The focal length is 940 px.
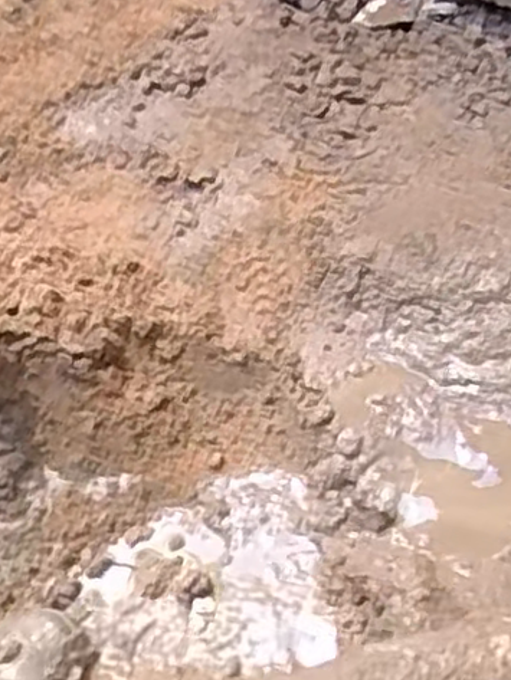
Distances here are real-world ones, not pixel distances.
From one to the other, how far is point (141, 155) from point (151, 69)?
0.177 m

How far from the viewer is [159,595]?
2.990 ft

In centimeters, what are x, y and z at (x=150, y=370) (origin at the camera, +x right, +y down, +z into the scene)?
(-10.9, 3.3, 101.3)

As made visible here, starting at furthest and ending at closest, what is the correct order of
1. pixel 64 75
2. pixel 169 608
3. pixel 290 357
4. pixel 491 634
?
pixel 64 75, pixel 290 357, pixel 169 608, pixel 491 634

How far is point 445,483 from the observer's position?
89.6 centimetres

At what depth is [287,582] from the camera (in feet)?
2.949

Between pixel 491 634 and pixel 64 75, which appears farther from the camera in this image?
pixel 64 75

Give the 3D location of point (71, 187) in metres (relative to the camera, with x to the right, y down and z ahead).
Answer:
(-0.222, -0.186, 1.194)

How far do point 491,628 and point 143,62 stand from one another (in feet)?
3.511

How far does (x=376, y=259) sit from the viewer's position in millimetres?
990

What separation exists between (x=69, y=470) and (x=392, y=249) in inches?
15.84

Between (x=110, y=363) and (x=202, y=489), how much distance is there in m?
0.159

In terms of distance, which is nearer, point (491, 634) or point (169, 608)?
point (491, 634)

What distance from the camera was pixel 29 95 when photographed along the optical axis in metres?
1.345

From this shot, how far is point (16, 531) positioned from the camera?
3.093 ft

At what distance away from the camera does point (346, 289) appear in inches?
39.44

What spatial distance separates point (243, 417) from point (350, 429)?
129mm

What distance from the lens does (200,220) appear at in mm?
1102

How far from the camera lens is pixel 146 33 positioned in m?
1.381

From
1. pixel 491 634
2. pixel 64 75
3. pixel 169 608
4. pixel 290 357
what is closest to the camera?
pixel 491 634

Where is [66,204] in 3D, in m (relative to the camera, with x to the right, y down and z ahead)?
(-0.223, -0.162, 1.171)

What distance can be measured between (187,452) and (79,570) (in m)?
0.156

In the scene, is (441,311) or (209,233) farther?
(209,233)
